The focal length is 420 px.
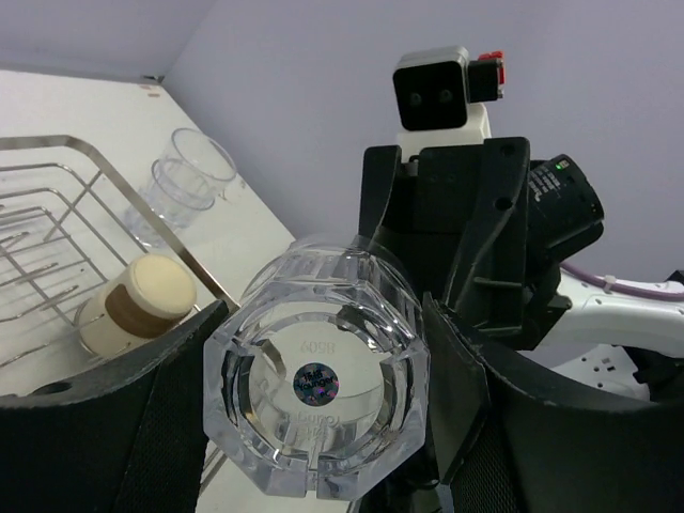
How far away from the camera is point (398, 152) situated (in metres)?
0.245

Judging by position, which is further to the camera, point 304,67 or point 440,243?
point 304,67

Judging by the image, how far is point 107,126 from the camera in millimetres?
605

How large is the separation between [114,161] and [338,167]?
38.1 cm

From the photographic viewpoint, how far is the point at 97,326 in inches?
13.94

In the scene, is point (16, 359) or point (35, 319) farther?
point (35, 319)

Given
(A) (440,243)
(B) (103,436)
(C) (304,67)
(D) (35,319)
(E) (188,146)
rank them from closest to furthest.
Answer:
1. (B) (103,436)
2. (A) (440,243)
3. (D) (35,319)
4. (E) (188,146)
5. (C) (304,67)

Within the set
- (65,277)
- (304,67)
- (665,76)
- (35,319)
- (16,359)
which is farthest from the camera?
(304,67)

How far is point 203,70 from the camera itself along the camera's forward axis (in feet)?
2.693

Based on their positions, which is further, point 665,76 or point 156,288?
point 665,76

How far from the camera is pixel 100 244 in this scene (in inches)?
18.31

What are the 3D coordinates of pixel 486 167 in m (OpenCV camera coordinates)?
(0.072, -0.048, 0.217)

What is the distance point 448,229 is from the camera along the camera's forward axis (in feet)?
0.749

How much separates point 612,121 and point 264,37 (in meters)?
0.613

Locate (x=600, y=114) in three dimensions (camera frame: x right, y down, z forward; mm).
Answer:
(392, -226, 642)

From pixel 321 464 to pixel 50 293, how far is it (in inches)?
15.47

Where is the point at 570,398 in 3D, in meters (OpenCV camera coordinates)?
(0.037, 0.023, 0.069)

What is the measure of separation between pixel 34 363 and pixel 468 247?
0.367m

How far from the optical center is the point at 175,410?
0.313 feet

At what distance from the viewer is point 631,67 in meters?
0.611

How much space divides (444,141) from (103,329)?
0.314 meters

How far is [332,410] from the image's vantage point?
4.65 inches

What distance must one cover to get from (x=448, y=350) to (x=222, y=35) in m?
0.858
